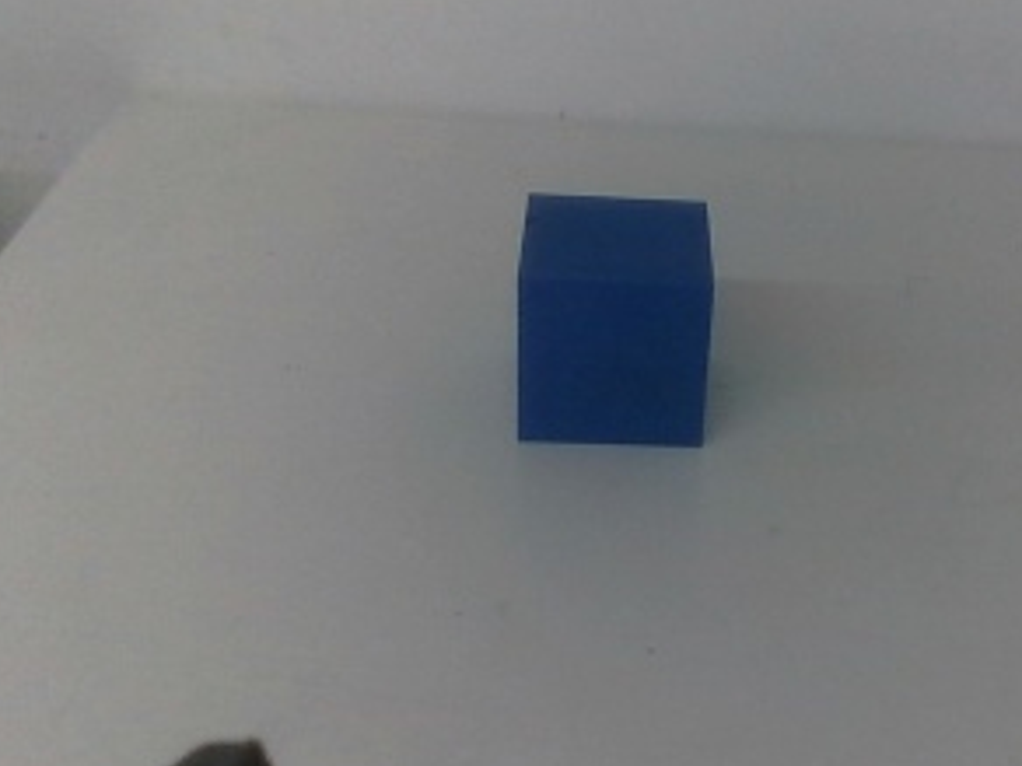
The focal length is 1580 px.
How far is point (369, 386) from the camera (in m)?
0.46
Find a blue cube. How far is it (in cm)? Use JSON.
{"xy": [617, 320], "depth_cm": 41.4}
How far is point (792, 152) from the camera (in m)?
0.62
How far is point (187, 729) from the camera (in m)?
0.34
